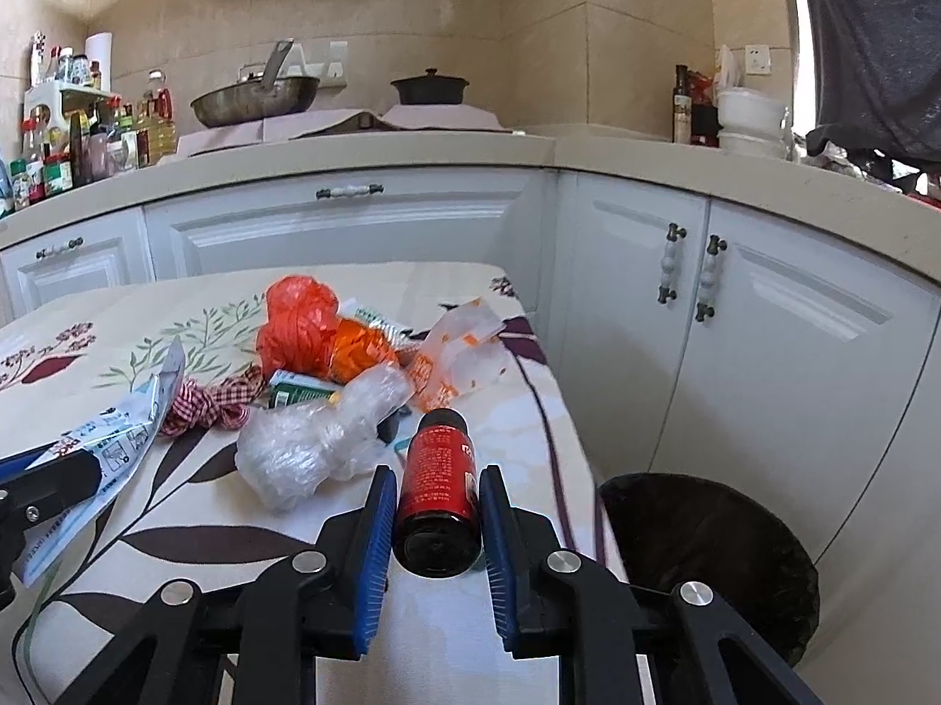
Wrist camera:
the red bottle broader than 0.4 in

yes

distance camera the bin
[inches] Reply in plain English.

Approximately 15.8 in.

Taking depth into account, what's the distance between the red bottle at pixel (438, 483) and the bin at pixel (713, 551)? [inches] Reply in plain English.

Roughly 18.2 in in a straight line.

